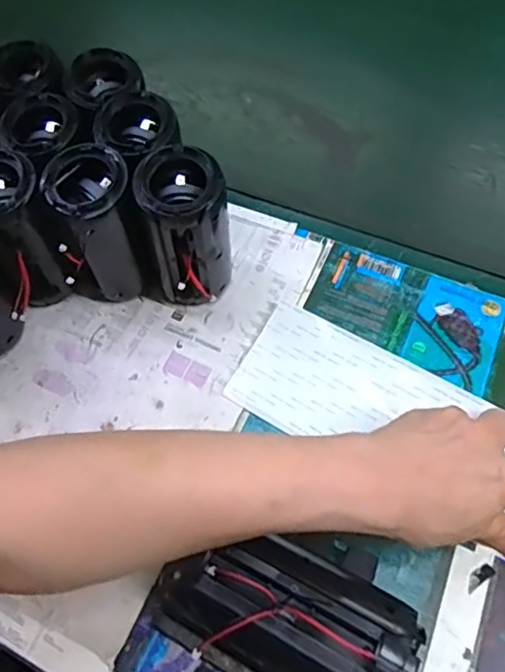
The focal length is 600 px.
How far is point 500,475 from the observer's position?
382 millimetres

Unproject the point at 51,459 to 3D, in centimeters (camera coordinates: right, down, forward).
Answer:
(-10.3, 6.2, 31.7)

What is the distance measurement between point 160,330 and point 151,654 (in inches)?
8.98

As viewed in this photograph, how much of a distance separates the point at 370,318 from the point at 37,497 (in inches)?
12.02

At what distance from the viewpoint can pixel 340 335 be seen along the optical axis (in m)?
0.489

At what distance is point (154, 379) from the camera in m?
0.488

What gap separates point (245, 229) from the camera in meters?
0.550

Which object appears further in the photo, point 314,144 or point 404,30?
point 404,30

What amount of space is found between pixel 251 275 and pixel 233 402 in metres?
0.122

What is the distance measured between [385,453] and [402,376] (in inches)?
4.86

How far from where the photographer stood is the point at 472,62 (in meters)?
0.821

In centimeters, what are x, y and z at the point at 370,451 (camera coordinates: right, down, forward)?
(6.7, 6.5, 36.4)

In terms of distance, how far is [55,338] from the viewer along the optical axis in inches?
20.02

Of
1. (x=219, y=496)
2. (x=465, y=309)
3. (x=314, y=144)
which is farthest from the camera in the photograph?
(x=314, y=144)

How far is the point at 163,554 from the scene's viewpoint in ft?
1.085

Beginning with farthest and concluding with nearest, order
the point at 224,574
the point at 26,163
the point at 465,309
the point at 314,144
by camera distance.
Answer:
the point at 314,144, the point at 465,309, the point at 26,163, the point at 224,574

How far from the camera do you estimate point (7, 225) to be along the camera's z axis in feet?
1.354

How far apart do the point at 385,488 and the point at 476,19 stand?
71.1 cm

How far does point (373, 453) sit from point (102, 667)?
0.211 m

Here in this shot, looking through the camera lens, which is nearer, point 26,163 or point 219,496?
point 219,496

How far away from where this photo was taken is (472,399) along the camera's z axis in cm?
46.6

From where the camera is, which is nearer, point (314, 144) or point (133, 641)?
point (133, 641)

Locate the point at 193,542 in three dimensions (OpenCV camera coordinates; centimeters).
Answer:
(-3.1, 10.6, 33.3)
